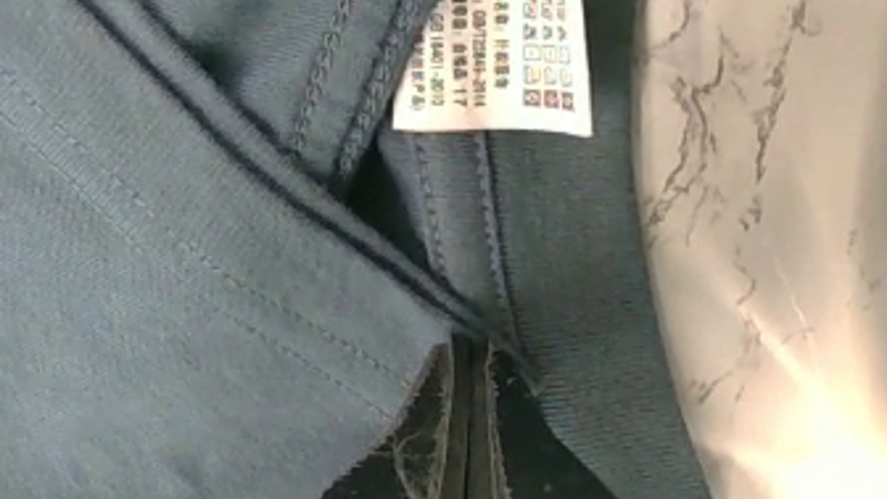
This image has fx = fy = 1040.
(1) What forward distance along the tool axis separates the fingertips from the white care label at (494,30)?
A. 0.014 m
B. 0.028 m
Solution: B
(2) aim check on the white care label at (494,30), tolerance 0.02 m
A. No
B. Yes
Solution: A
